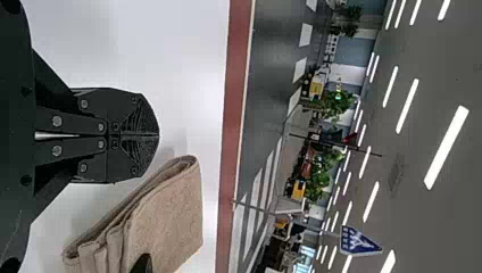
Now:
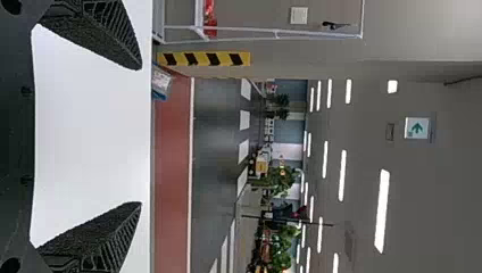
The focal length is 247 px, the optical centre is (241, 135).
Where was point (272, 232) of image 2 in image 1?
[316, 153]
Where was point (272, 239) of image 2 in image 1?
[314, 159]
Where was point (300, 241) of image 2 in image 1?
[342, 165]
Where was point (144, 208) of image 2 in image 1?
[219, 119]
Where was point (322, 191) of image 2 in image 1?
[378, 121]
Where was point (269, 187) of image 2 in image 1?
[321, 110]
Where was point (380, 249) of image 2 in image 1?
[428, 186]
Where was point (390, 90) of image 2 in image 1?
out of view
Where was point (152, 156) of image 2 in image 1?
hidden
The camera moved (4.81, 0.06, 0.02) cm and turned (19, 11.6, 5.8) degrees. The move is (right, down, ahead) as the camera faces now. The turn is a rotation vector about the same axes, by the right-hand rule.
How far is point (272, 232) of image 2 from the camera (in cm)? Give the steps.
In image 1: (316, 153)
Lens distortion: small
Without the rotation = (316, 153) rotated by (-19, -11.6, -5.8) degrees = (273, 232)
Disparity in x = 273 - 272 = 1 px, too small to triangulate
Depth by eye ≈ 1224.2 cm
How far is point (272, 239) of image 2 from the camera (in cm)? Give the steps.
In image 1: (314, 159)
Lens distortion: small
Without the rotation = (314, 159) rotated by (-19, -11.6, -5.8) degrees = (272, 239)
Disparity in x = 272 - 272 = 0 px, too small to triangulate
Depth by eye ≈ 1182.2 cm
